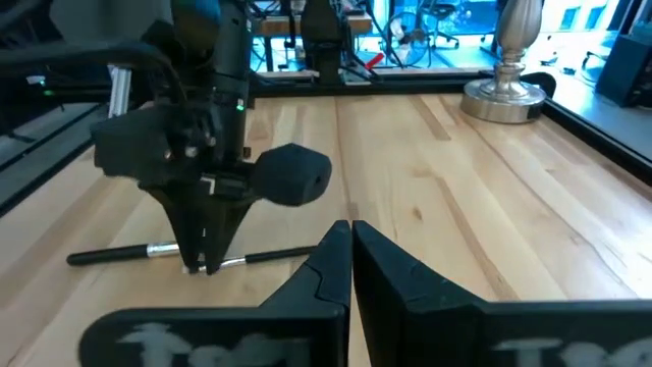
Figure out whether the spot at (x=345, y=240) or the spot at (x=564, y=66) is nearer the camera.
spot at (x=345, y=240)
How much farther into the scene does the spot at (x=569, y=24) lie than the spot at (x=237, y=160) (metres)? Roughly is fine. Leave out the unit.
3.84
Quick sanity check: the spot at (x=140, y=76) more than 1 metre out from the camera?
No
